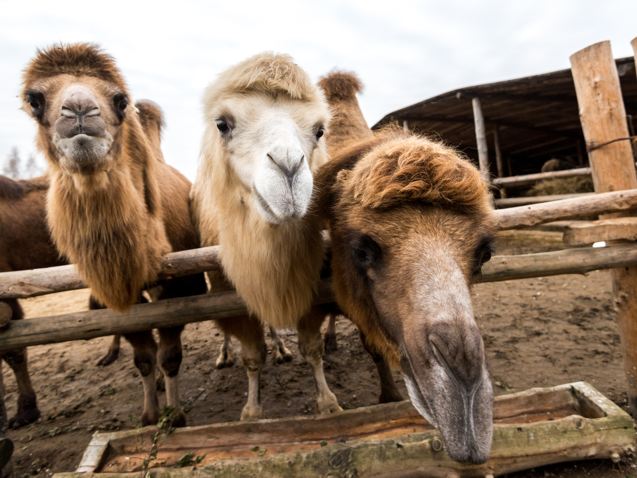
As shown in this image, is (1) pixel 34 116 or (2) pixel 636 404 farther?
(2) pixel 636 404

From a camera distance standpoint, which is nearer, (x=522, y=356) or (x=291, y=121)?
(x=291, y=121)

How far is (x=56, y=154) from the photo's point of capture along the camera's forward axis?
7.97ft

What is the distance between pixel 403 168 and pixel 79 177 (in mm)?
2172

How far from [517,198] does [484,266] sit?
6.64 metres

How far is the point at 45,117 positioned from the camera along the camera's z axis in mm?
2369

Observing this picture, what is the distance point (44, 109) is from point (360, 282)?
8.25ft

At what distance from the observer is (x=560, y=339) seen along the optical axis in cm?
470

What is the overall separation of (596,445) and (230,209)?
111 inches

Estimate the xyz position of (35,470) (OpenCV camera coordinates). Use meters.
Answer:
(-2.46, 2.01, 2.93)

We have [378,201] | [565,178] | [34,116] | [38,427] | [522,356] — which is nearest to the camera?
[378,201]

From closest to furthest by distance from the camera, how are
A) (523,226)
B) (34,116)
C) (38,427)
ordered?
(34,116)
(523,226)
(38,427)

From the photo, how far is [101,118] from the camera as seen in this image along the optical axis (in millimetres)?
2263

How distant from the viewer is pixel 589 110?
320 cm

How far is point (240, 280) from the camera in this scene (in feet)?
7.66

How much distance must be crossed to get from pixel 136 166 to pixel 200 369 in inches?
125

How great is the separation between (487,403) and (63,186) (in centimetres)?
302

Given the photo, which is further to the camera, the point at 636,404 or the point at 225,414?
the point at 225,414

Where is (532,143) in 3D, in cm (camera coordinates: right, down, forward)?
(863, -387, 1401)

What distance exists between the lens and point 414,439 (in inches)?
85.5

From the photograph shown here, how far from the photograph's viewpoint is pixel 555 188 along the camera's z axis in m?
10.4

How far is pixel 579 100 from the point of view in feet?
10.9

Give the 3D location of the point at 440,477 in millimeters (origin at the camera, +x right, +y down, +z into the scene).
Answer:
(749, 1464, 2115)
